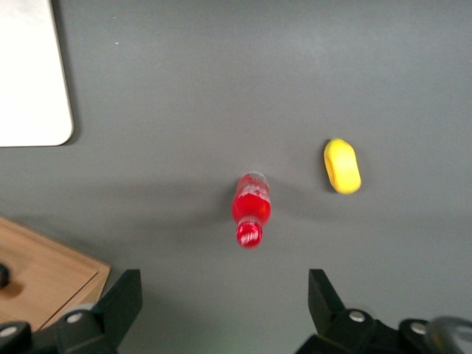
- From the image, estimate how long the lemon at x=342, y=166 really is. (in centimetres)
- ~8.3 centimeters.
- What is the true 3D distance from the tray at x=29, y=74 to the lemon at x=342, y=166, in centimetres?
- ~49.9 centimeters.
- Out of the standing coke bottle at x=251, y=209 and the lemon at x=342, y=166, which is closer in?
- The standing coke bottle.
